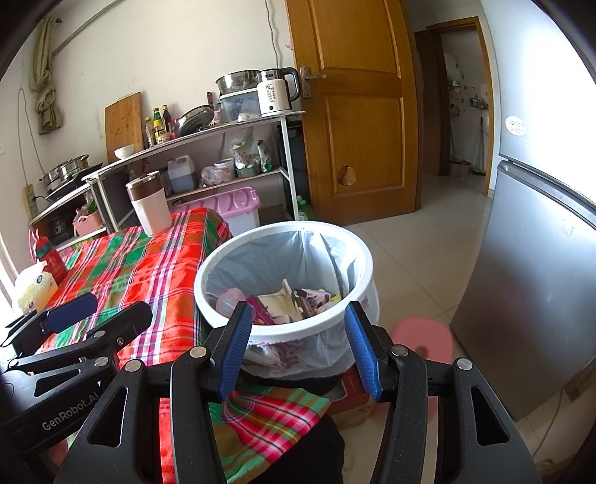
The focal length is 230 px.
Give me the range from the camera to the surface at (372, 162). 125.8 cm
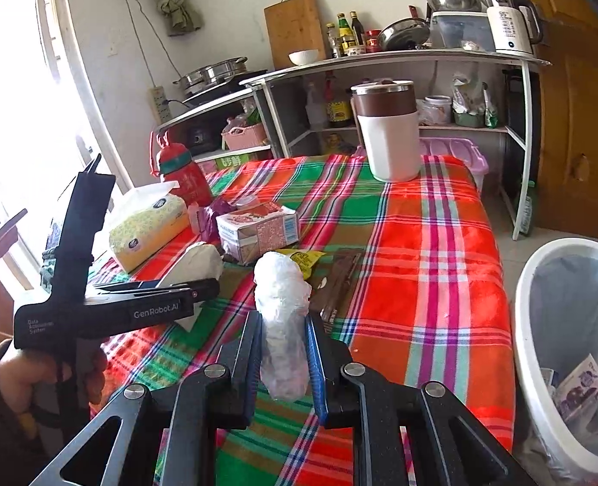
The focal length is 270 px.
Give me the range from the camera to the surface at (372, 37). 91.8 cm
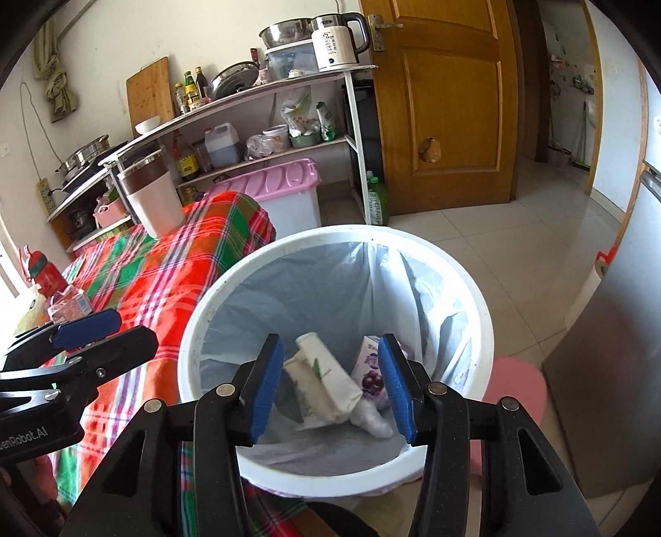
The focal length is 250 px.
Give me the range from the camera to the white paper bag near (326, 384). 23.3 cm
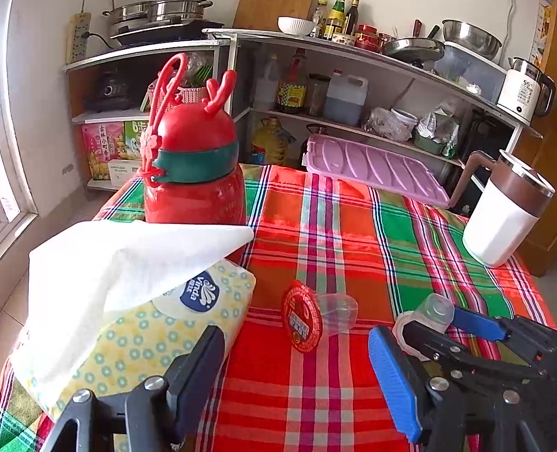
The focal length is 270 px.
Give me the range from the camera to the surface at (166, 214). 16.8 cm
